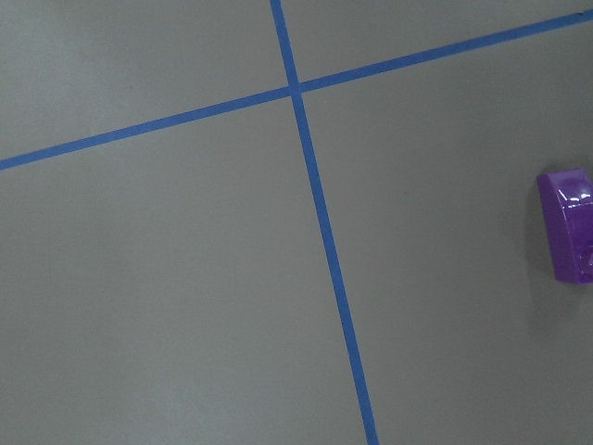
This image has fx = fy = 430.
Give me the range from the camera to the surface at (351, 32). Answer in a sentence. The surface at (351, 32) sits about 40.9 cm away.
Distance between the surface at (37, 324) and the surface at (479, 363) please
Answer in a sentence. That's roughly 42.8 cm.
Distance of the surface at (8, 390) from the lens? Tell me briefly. Roughly 43.3 cm.
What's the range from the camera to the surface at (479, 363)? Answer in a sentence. The depth is 38.7 cm.
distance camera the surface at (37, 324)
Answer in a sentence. The depth is 43.2 cm.
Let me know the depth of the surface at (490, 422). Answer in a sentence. It's roughly 38.4 cm from the lens.
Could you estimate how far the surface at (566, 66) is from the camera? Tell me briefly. Approximately 38.7 cm.
